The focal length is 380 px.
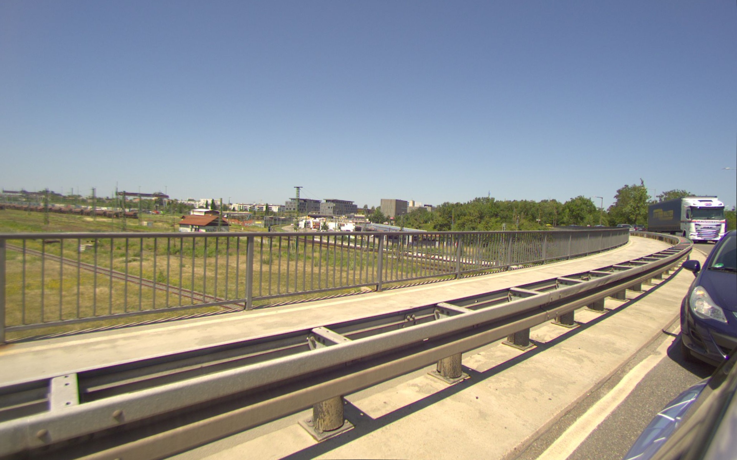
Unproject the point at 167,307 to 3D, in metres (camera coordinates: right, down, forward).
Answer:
(-18.19, 7.36, 35.40)

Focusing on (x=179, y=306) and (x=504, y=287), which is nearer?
(x=504, y=287)

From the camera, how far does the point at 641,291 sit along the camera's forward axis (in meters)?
7.57

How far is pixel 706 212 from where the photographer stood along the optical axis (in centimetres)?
3390

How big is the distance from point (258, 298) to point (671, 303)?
38388 millimetres

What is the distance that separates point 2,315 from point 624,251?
43.9 meters

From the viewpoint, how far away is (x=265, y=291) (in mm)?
44023

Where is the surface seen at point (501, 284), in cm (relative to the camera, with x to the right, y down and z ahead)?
(276, 114, 763)

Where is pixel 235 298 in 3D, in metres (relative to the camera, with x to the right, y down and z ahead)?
(-13.70, 7.53, 40.88)

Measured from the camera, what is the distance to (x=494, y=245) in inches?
359

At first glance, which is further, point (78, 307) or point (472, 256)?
point (78, 307)

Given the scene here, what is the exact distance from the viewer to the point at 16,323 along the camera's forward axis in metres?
29.3

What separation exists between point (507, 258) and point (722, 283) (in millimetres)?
5655

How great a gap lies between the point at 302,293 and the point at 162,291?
15.2 metres

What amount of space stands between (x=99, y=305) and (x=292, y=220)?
43691 mm

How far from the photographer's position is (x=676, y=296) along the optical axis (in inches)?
297

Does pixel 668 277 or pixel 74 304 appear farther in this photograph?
pixel 74 304

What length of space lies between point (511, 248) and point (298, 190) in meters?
68.9

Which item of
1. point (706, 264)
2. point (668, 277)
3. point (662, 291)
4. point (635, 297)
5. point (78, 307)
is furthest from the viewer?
point (78, 307)

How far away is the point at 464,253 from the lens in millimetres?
8185

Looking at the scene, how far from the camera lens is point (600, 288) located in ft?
16.7

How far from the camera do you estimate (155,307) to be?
35.3 metres

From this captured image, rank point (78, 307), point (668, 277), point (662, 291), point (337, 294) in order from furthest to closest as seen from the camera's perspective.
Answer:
point (337, 294) → point (78, 307) → point (668, 277) → point (662, 291)
